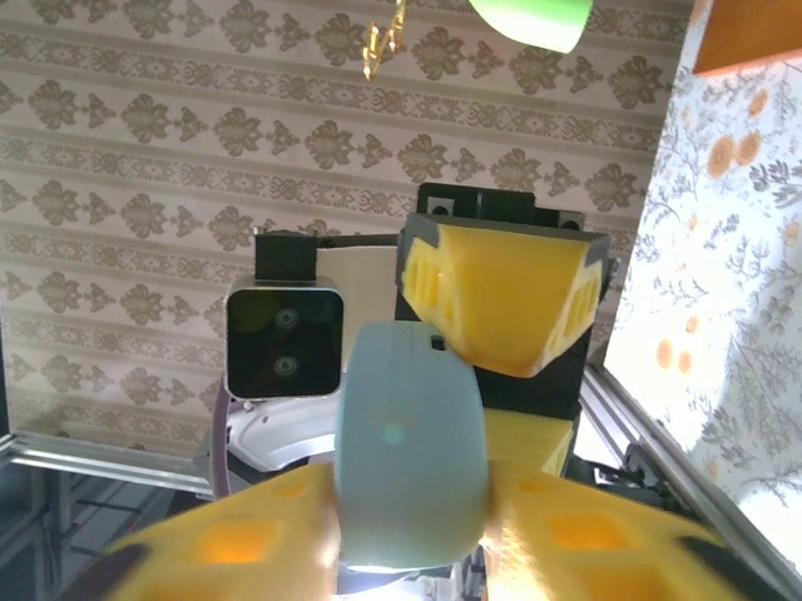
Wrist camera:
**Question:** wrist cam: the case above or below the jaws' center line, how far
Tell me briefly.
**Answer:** 1.4 cm up relative to the gripper axis.

